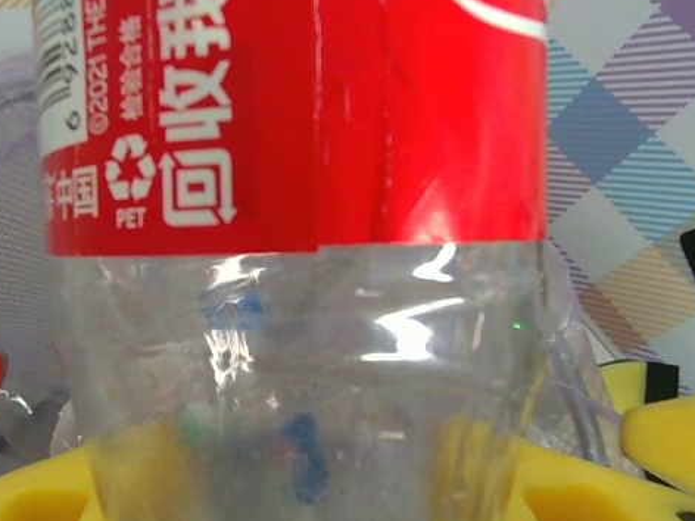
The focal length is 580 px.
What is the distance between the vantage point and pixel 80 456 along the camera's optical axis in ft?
0.248

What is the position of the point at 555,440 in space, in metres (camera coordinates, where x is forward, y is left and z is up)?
(0.204, -0.070, -0.061)

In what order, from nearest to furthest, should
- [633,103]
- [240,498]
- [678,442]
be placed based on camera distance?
[240,498] < [678,442] < [633,103]

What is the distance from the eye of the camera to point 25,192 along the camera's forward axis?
0.198m

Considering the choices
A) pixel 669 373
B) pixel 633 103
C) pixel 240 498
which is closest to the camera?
pixel 240 498

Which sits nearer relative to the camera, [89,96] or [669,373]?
[89,96]

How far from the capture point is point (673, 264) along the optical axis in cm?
65.9

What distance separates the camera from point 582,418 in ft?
0.674

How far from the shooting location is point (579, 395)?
208 millimetres

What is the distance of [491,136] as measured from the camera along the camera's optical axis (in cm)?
6.5

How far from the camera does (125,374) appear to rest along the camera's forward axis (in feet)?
0.209

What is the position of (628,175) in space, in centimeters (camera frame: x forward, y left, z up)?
(65.9, -30.9, 9.4)

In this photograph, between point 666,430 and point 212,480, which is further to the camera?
point 666,430

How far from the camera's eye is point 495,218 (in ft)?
0.218

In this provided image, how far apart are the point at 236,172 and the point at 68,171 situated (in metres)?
0.022

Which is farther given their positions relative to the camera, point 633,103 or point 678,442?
point 633,103

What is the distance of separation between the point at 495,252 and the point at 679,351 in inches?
28.61

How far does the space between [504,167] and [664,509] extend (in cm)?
4.2

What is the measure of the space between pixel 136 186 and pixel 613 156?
690 mm

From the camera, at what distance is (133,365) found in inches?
2.50

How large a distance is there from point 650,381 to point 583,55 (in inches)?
18.54

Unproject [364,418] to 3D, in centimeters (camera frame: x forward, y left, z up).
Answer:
(5.9, -0.2, -1.6)

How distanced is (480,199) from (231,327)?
3.1 centimetres
